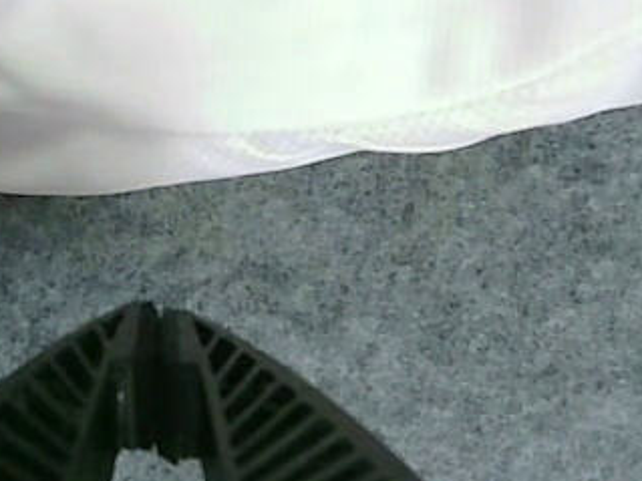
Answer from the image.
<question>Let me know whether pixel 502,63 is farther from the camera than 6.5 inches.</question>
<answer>No</answer>
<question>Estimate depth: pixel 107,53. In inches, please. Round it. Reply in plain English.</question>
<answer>Maybe 5 inches.</answer>
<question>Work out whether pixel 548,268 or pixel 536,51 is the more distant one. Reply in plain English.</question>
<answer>Pixel 548,268 lies farther out.</answer>
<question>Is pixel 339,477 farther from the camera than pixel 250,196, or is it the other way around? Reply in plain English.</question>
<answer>Looks like pixel 250,196.</answer>
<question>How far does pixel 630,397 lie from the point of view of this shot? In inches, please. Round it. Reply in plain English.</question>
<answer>Maybe 7 inches.</answer>
